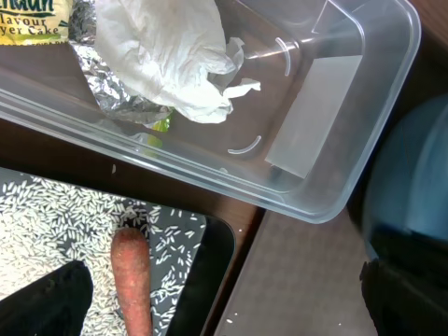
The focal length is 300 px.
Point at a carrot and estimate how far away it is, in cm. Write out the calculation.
Pixel: (130, 250)
Edge pixels: (115, 282), (149, 281)
Size in the image = √((149 - 115)² + (282 - 281)²) = 34 px
Actual size ≈ 2.4 cm
Distance from the camera = focal length · actual size / size in the image = 300 · 2.4 / 34 = 21.2 cm
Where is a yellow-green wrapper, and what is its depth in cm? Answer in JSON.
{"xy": [11, 22], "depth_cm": 17.1}
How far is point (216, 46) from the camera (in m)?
0.153
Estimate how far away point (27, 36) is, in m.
0.176
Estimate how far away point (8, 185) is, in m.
0.198
